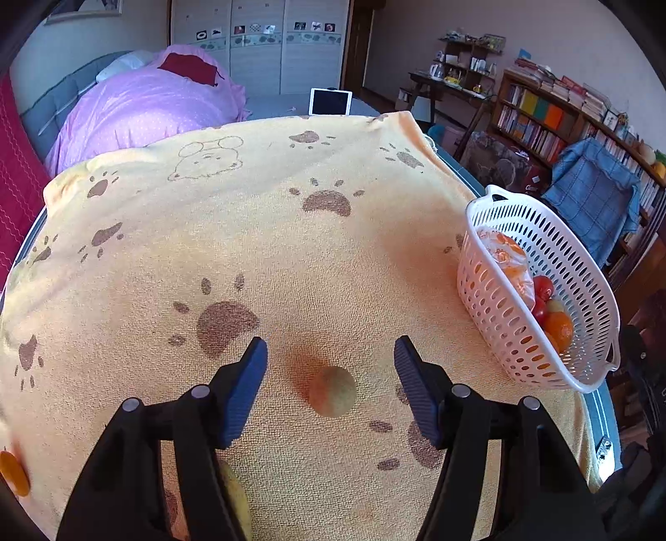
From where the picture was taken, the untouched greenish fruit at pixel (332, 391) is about 12.6 cm away.
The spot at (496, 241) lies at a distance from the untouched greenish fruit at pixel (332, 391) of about 14.7 cm.
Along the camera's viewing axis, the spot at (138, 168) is 26.7 cm out.
